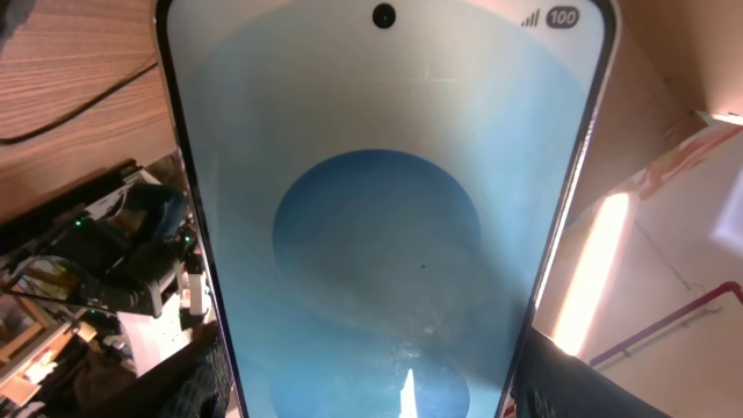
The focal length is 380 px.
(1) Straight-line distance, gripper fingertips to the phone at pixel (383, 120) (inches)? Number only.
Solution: 2.3
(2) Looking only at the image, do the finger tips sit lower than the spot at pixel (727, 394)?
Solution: no
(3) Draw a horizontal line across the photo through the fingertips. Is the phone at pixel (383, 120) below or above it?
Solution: above
